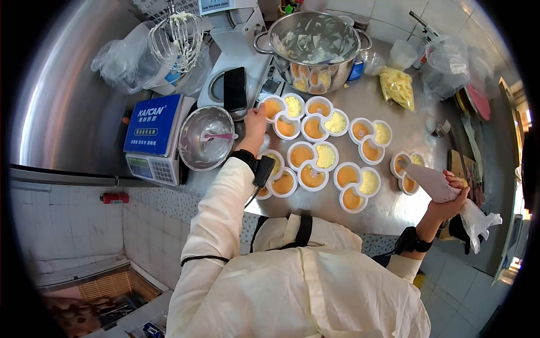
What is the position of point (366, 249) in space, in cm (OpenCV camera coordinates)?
(74.5, 62.3, 112.7)

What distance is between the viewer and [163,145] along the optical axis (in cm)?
47.4

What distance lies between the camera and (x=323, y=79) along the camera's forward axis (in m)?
0.414

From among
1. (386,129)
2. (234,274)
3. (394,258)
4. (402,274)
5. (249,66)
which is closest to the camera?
(234,274)

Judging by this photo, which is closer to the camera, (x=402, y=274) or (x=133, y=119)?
(x=402, y=274)

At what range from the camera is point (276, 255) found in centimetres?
23.4

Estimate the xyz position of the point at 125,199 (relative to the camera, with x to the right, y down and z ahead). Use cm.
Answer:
(-184.1, 35.9, 154.6)

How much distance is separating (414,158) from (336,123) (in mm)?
288

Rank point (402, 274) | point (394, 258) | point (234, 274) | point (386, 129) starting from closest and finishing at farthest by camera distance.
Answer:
point (234, 274) → point (402, 274) → point (394, 258) → point (386, 129)

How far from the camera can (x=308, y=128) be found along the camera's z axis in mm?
495

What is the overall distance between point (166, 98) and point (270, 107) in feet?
1.260

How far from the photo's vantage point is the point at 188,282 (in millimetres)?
178

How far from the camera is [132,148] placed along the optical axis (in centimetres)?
51.7

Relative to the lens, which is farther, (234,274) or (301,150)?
(301,150)

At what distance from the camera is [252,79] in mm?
515

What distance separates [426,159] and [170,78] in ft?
3.376

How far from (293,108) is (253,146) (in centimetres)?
20.0

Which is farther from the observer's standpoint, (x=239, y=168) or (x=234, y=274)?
(x=239, y=168)

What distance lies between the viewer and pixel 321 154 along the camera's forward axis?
18.83 inches

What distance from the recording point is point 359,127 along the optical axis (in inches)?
18.85

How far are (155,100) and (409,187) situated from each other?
0.941 m

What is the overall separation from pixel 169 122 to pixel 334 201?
1.916ft

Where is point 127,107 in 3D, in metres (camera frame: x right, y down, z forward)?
(-0.697, -0.303, 0.565)
